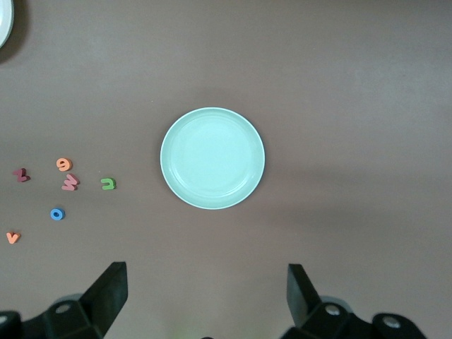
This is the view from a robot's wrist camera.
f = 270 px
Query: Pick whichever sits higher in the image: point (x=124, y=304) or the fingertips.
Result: The fingertips.
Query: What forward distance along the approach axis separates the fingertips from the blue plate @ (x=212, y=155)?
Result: 383 millimeters.
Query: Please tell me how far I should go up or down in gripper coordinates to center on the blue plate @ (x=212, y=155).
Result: 46 millimeters up.
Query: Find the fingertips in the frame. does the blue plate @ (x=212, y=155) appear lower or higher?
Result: Higher.
